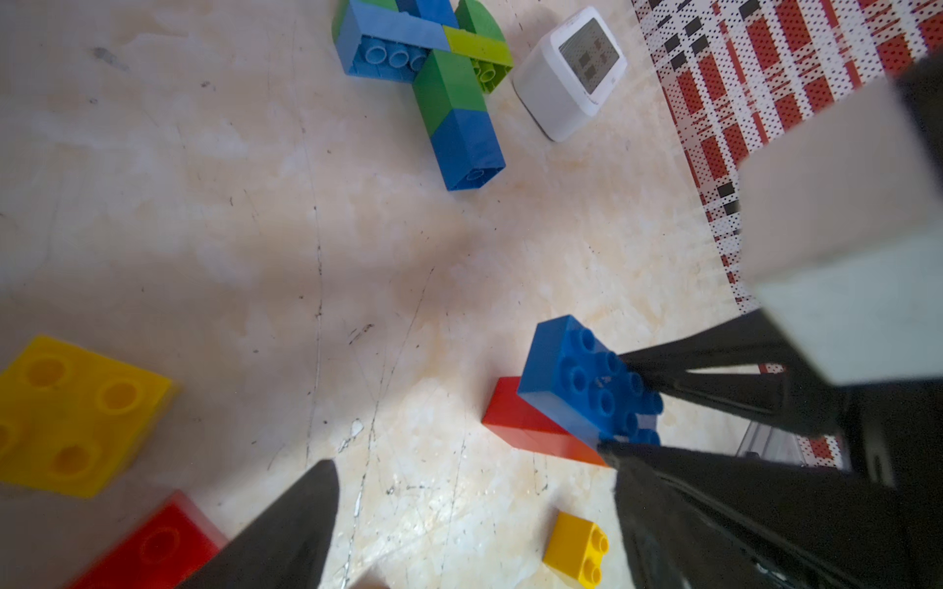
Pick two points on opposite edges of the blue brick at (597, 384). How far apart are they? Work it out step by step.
Actual span ≈ 3.5 cm
Opposite edges: (564, 428), (618, 358)
Span in the image = √((618 - 564)² + (428 - 358)²) = 88 px
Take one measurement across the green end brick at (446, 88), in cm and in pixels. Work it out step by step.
Actual span ≈ 4.4 cm
Opposite edges: (416, 98), (477, 78)
Span in the image = √((477 - 416)² + (98 - 78)²) = 64 px
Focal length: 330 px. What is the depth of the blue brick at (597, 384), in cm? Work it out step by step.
Distance from the camera = focal length × actual span / span in the image = 330 × 3.5 / 88 = 13.1 cm
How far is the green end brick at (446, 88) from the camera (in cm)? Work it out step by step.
Distance from the camera = focal length × actual span / span in the image = 330 × 4.4 / 64 = 22.7 cm
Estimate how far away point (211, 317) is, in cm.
14.2
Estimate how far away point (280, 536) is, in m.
0.068
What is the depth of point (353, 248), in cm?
18.5
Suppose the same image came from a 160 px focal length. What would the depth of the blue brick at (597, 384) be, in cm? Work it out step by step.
Distance from the camera = focal length × actual span / span in the image = 160 × 3.5 / 88 = 6.4 cm
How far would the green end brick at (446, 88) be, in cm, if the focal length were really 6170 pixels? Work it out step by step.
Distance from the camera = focal length × actual span / span in the image = 6170 × 4.4 / 64 = 424.2 cm
